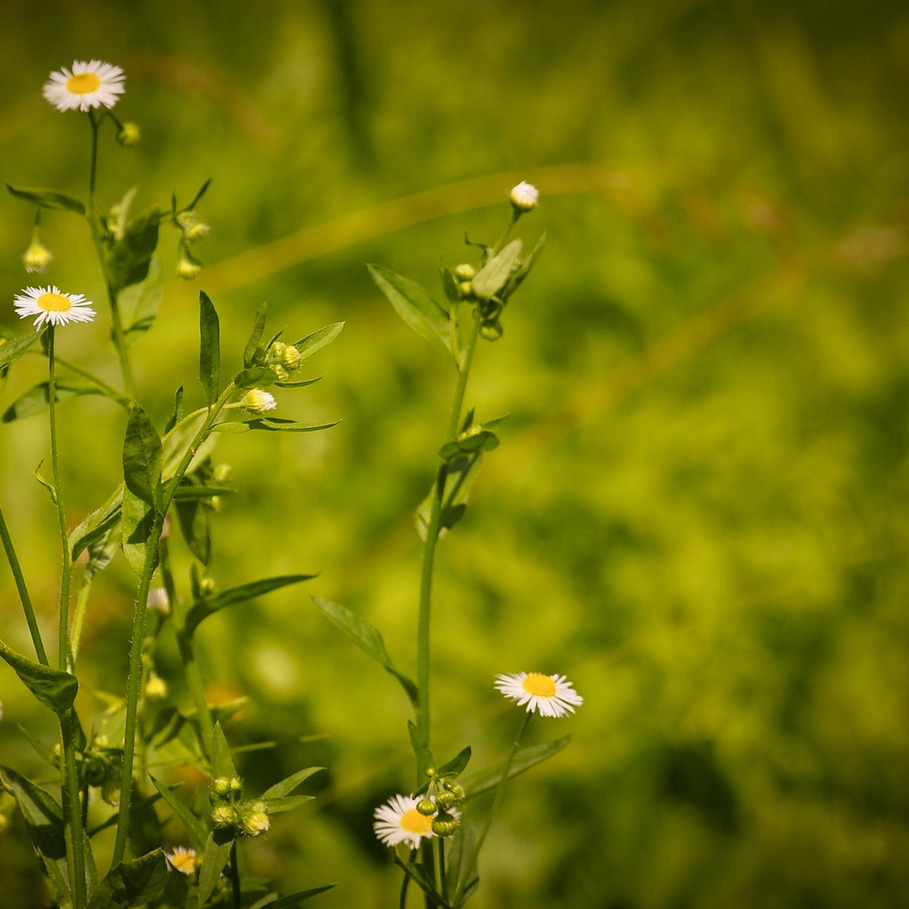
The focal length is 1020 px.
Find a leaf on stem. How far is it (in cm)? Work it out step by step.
Pixel: (366, 641)
Endpoints: (322, 597), (418, 702)
Apparent span = √((418 - 322)² + (702 - 597)²) = 142 px
Real span ≈ 2.8 cm
Distance from the camera = focal length × real span / apparent span = 1020 × 2.8 / 142 = 20.1 cm
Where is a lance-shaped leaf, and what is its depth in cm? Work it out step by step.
Pixel: (235, 599)
Endpoints: (185, 622), (317, 575)
Apparent span = √((317 - 185)² + (622 - 575)²) = 140 px
Real span ≈ 2.7 cm
Distance from the camera = focal length × real span / apparent span = 1020 × 2.7 / 140 = 19.7 cm
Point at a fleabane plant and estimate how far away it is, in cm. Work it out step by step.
Pixel: (464, 446)
Endpoints: (442, 908), (513, 187)
Apparent span = √((513 - 442)² + (908 - 187)²) = 724 px
Real span ≈ 13.9 cm
Distance from the camera = focal length × real span / apparent span = 1020 × 13.9 / 724 = 19.6 cm
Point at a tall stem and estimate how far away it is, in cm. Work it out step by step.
Pixel: (432, 542)
Endpoints: (420, 773), (473, 320)
Apparent span = √((473 - 420)² + (773 - 320)²) = 456 px
Real span ≈ 8.6 cm
Distance from the camera = focal length × real span / apparent span = 1020 × 8.6 / 456 = 19.2 cm
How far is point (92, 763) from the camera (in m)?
0.191
